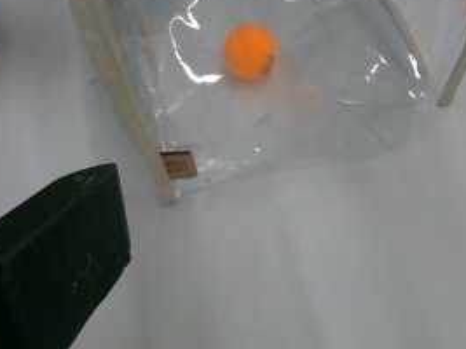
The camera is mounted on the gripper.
<question>Suppose the orange ball @ x=250, y=47 stays put and the small tag @ x=178, y=161 gets nudged away from it. Seen from the camera, does the small tag @ x=178, y=161 slide left or right?</question>
<answer>left</answer>
<question>If I drag the orange ball @ x=250, y=47 straight toward the small tag @ x=178, y=161, which way does it move in the image, left or right?</question>
<answer>left</answer>
<question>If you rotated this photo by 180 degrees, would the orange ball @ x=250, y=47 be the lower of the two, compared with the small tag @ x=178, y=161?</question>
<answer>yes</answer>
